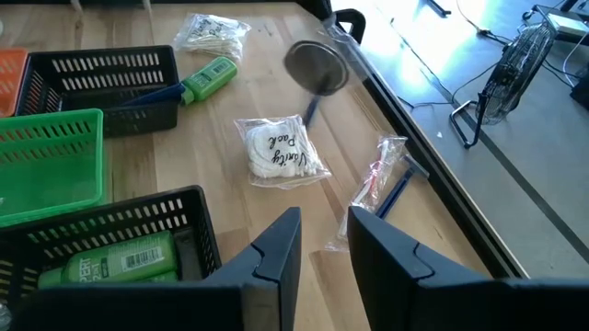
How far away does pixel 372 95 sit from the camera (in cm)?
46.7

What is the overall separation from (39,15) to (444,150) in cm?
170.5

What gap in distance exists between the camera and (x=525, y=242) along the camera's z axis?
1.37 m

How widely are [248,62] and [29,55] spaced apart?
267mm

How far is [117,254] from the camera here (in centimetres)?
24.6

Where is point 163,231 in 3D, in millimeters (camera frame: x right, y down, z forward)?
(-125, 61, 270)

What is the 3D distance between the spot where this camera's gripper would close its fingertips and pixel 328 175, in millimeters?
248

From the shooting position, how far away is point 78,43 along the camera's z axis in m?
0.44

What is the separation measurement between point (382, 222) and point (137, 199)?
0.23m

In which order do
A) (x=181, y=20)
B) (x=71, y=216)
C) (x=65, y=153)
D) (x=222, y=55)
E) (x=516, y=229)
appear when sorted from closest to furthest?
(x=71, y=216)
(x=65, y=153)
(x=222, y=55)
(x=181, y=20)
(x=516, y=229)

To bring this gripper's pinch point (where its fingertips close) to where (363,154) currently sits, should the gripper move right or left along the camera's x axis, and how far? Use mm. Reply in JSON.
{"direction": "right", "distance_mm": 72}

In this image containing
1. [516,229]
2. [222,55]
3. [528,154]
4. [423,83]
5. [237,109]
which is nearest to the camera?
[237,109]

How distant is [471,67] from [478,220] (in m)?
2.33

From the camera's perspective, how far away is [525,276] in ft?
1.00

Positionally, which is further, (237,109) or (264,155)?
(237,109)

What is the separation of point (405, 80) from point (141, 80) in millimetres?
1913

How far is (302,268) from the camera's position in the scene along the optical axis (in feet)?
0.96

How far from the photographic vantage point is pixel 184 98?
38.1 cm

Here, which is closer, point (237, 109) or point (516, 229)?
point (237, 109)

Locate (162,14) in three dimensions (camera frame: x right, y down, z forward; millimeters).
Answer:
(-244, -266, 519)

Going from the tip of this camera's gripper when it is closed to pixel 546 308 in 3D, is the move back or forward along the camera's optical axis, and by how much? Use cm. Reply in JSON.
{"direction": "back", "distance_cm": 7.5}

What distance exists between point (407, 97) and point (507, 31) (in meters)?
1.63

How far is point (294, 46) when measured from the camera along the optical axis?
50.9 cm

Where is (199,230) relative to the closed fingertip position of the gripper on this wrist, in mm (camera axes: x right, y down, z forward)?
(-105, 43, 168)

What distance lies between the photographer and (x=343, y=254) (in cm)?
30.7

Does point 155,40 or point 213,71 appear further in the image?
point 155,40

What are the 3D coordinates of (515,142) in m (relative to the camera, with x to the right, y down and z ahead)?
(1.305, -0.133, 1.784)
